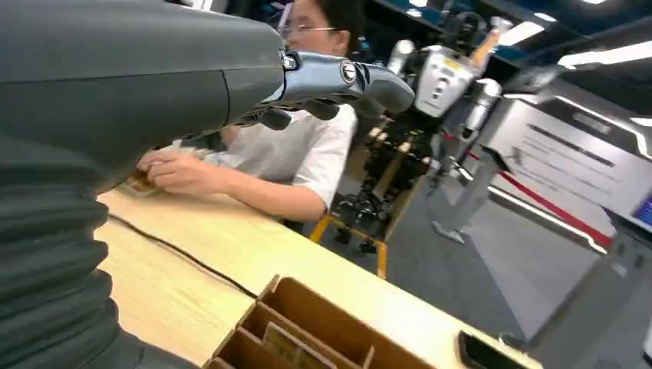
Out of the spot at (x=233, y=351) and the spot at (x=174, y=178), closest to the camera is the spot at (x=233, y=351).
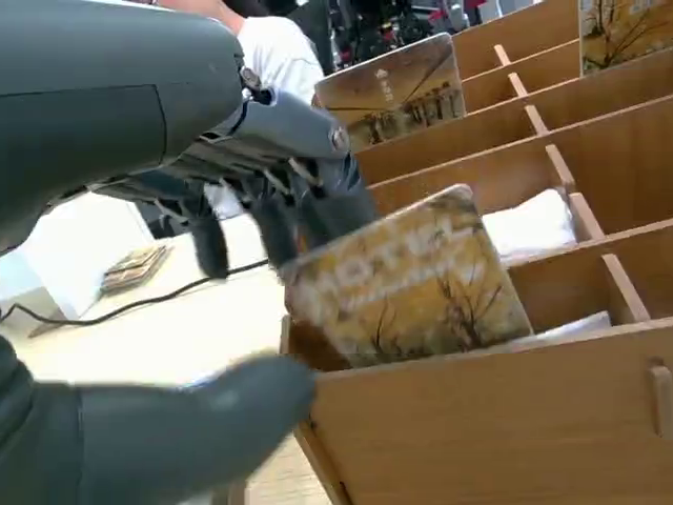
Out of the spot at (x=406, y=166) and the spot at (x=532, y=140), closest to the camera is the spot at (x=532, y=140).
